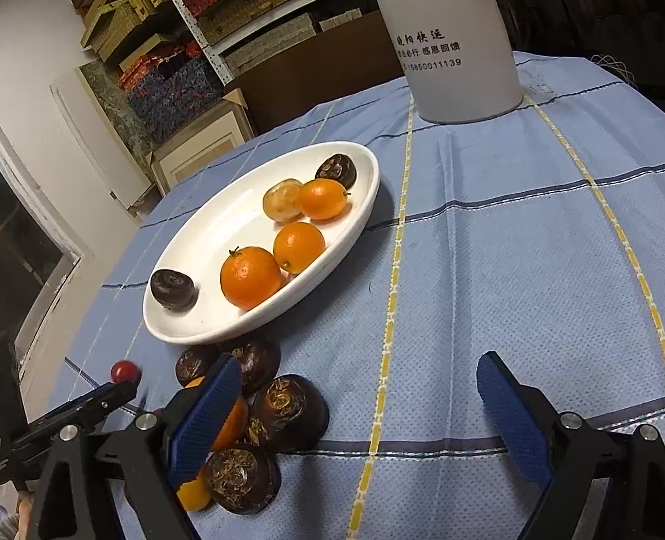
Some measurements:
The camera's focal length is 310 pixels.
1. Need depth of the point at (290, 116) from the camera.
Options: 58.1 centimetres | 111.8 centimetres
111.8 centimetres
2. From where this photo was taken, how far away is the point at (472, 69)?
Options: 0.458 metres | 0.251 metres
0.251 metres
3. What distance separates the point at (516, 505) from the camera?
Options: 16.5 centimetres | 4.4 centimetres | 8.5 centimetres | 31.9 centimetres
8.5 centimetres
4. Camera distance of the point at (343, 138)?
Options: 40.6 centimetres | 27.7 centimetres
40.6 centimetres
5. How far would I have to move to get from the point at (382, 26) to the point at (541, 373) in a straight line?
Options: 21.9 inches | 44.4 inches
44.4 inches
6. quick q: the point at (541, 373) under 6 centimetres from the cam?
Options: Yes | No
No
